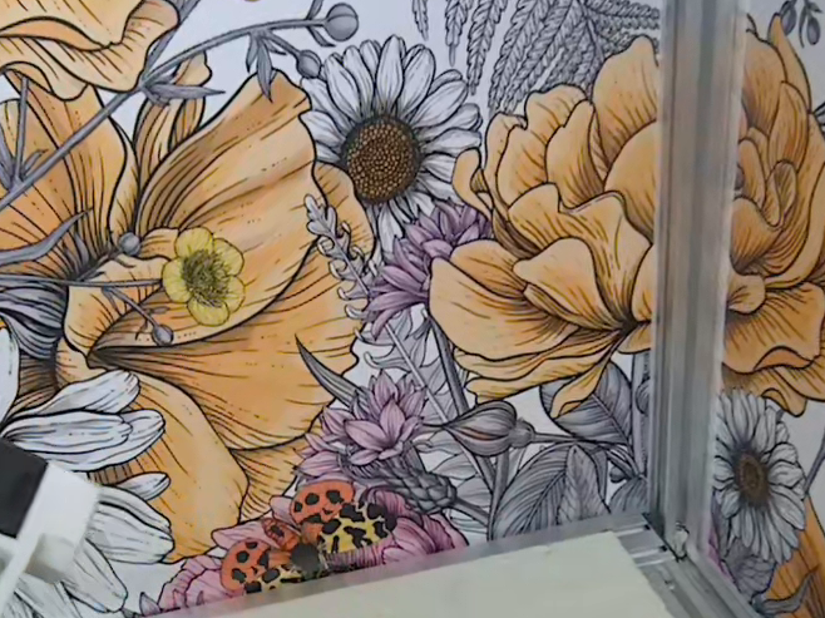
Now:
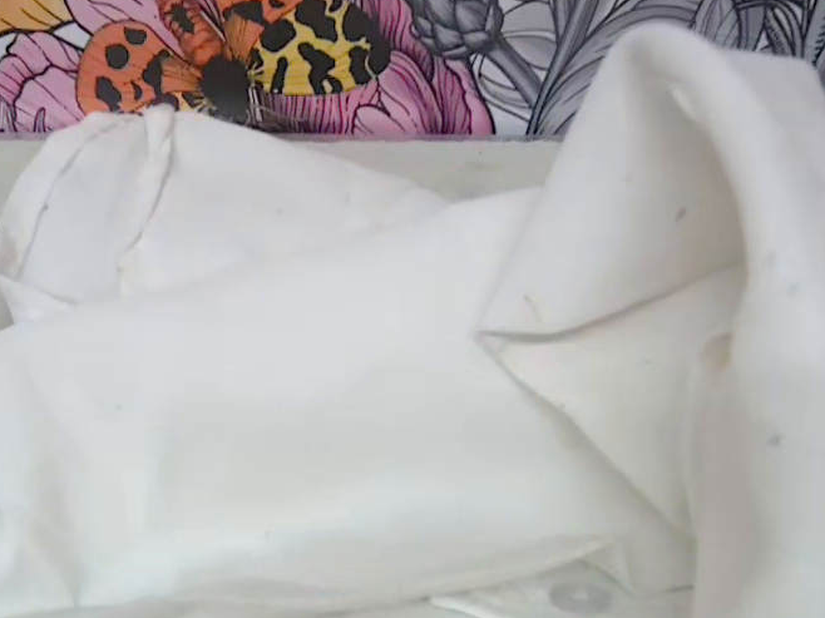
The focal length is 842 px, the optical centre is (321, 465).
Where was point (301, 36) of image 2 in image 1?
[345, 524]
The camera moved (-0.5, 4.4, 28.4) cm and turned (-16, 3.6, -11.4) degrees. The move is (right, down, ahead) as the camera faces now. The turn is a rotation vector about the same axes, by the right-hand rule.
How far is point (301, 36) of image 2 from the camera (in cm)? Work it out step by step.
In image 1: (345, 524)
Lens distortion: small, but non-square pixels can throw off triangulation
Depth ≈ 40.6 cm
